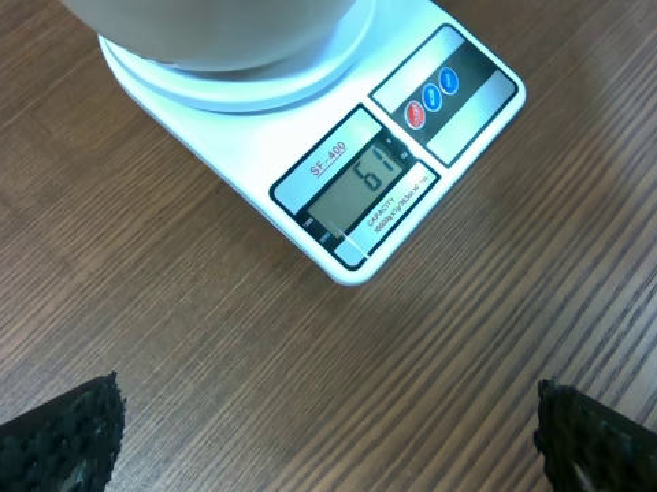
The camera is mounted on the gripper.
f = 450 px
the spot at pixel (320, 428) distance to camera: 0.200 metres.
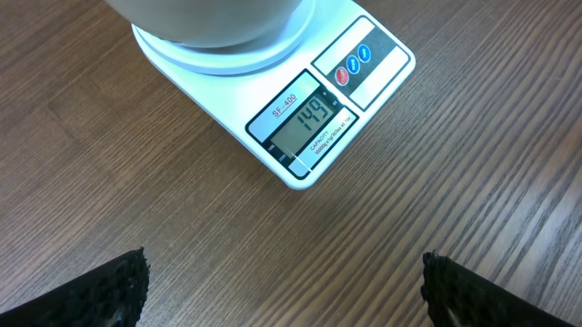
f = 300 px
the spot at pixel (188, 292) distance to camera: 0.194 metres.
